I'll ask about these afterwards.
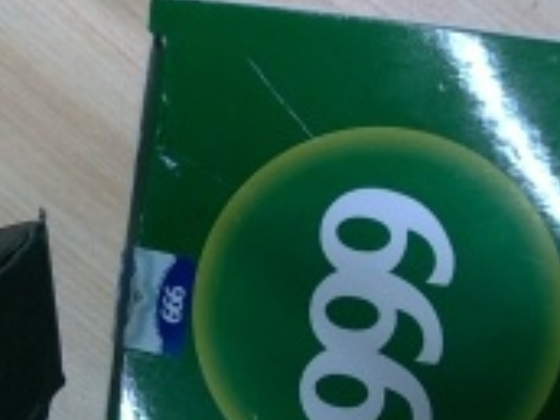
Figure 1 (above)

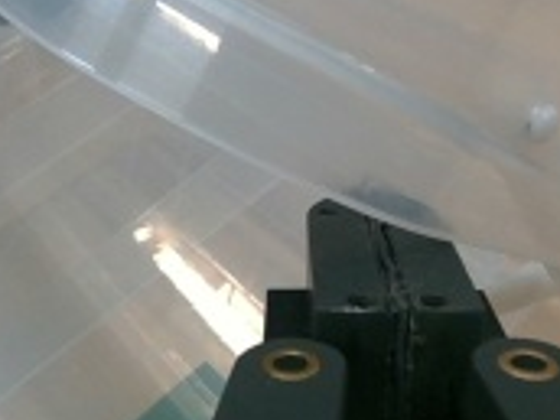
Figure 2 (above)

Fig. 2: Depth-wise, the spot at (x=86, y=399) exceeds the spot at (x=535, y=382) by 7.1 inches.
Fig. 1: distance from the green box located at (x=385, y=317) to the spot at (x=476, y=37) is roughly 1.6 inches
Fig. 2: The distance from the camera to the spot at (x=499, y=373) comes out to 2.8 inches.
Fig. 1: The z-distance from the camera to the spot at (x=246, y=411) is 4.0 inches.
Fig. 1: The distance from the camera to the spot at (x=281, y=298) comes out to 3.9 inches.
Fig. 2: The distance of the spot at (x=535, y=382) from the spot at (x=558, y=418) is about 0.2 inches.
